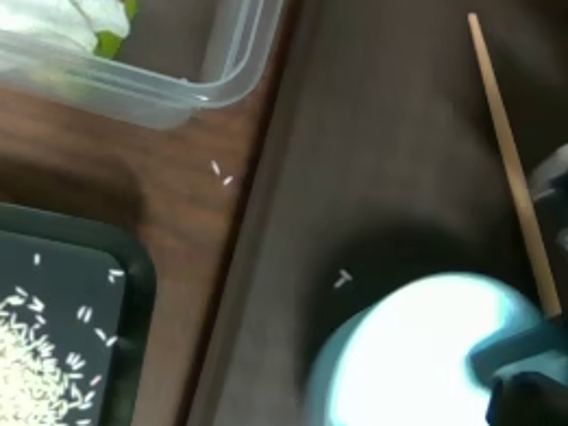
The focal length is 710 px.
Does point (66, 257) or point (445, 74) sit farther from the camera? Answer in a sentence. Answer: Point (445, 74) is more distant.
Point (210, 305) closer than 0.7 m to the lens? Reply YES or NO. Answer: YES.
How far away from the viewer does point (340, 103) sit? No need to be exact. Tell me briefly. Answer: Roughly 0.37 m.
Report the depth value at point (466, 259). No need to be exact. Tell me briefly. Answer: 0.38 m, roughly.
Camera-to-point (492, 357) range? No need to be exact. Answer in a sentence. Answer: It's 0.33 m away.
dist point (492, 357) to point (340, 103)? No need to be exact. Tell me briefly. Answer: Looks like 0.14 m.
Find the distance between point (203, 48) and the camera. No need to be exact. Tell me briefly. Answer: Approximately 0.35 m.
